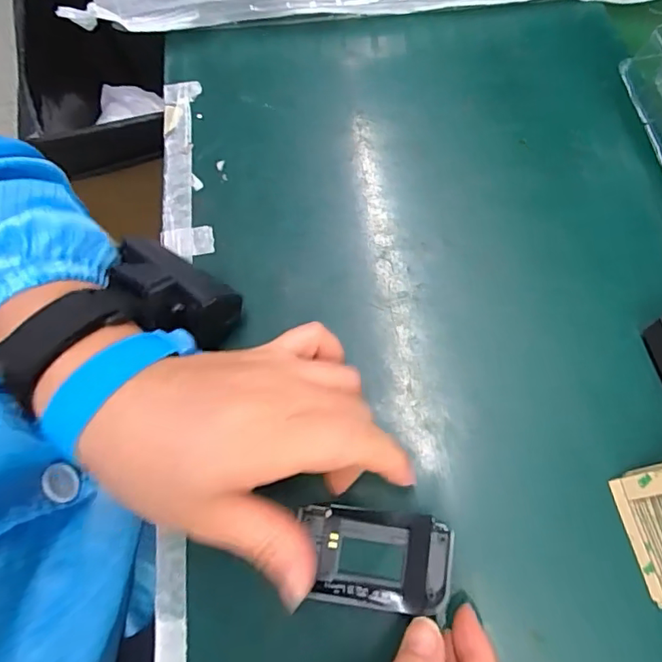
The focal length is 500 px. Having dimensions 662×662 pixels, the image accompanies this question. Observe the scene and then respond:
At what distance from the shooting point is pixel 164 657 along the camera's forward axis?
269 millimetres

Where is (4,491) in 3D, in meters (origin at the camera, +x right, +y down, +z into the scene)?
(-0.138, 0.065, 0.264)

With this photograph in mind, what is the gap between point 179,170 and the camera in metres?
0.347

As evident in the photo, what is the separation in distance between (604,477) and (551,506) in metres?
0.032

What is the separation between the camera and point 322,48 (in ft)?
1.232

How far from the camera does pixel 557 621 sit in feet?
0.801

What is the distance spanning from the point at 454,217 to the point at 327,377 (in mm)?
142

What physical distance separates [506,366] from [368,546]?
0.116 meters

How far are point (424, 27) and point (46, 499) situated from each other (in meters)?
0.393

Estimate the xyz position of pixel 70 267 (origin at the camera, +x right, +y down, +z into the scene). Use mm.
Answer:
(-123, -35, 267)

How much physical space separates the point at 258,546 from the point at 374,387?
9.5 cm

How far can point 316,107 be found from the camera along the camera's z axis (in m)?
0.353

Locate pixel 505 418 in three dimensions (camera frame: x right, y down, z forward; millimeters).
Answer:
(97, 46, 270)

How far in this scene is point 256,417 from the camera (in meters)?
0.220

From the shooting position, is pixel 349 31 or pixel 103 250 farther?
pixel 349 31

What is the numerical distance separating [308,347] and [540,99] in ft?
0.827

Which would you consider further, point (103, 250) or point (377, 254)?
point (377, 254)

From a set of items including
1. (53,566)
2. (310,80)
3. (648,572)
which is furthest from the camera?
(310,80)

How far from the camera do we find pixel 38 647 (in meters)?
0.257

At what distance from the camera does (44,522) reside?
0.942 feet

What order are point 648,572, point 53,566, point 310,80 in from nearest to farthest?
point 648,572, point 53,566, point 310,80

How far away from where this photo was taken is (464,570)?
0.838 ft
